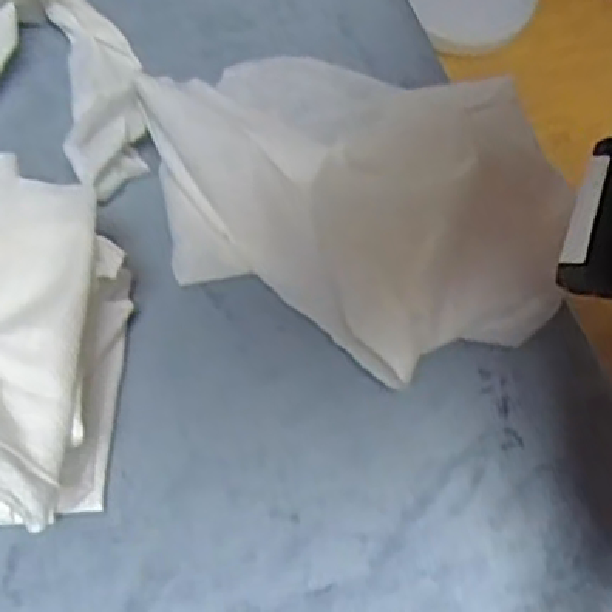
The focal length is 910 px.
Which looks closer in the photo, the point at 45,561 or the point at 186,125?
the point at 45,561

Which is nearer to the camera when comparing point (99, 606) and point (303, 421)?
point (99, 606)

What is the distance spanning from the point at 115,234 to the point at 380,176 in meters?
0.195

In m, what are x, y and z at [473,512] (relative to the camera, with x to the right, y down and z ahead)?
(0.102, 0.125, 0.549)

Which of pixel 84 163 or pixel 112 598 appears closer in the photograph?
pixel 112 598

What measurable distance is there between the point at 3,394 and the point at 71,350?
0.040m

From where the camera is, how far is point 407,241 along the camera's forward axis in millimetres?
551

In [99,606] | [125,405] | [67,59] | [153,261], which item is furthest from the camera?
[67,59]

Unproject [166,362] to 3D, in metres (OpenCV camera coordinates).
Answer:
(-0.089, 0.036, 0.584)

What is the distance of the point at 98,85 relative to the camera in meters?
0.666

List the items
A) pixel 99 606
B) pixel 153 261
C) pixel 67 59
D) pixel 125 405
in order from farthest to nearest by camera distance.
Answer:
pixel 67 59 → pixel 153 261 → pixel 125 405 → pixel 99 606

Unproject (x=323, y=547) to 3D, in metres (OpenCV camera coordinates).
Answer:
(0.011, 0.141, 0.534)

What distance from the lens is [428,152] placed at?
1.960 feet

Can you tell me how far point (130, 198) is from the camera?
0.664 meters

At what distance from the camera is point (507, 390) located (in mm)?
593

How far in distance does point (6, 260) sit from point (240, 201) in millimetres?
165

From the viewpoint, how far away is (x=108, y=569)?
52.2 cm

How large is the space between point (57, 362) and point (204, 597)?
0.161 m

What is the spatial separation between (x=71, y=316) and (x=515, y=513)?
28.5 centimetres

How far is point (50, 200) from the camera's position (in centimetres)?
51.6

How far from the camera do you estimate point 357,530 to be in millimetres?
538

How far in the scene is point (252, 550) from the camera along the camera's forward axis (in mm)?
532

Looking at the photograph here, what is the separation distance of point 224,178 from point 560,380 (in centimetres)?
25.8
